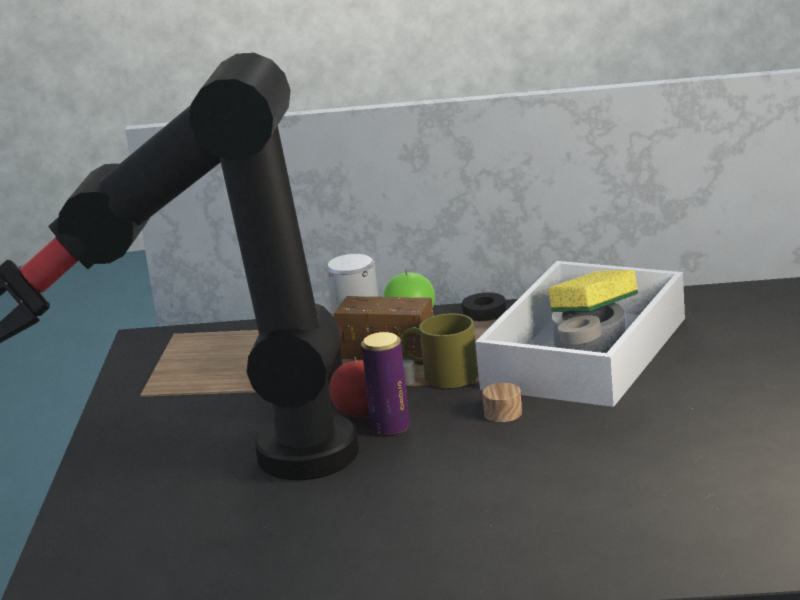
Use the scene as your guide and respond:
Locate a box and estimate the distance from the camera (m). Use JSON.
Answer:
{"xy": [379, 319], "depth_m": 2.711}

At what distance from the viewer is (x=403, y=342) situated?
266.7 cm

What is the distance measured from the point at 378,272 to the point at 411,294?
1.473ft

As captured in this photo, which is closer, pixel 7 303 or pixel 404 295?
pixel 404 295

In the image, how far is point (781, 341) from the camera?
8.749 feet

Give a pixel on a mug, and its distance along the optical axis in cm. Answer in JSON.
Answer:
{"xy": [445, 350], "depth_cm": 260.6}

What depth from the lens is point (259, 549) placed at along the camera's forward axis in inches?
89.57

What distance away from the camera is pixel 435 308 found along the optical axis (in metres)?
2.902

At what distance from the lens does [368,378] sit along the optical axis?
2491 millimetres

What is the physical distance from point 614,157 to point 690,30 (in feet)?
7.279

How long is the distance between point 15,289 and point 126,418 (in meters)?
0.272

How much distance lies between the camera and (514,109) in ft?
10.265

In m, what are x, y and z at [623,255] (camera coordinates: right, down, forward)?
(0.387, -0.077, 3.225)

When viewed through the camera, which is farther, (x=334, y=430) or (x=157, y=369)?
(x=157, y=369)

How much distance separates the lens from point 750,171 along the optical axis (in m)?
3.156

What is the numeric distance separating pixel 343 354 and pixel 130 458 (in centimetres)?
38.2

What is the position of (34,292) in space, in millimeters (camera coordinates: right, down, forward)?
(-489, -10, 2489)

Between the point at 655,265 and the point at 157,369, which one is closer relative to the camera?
the point at 157,369

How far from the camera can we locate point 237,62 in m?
2.293
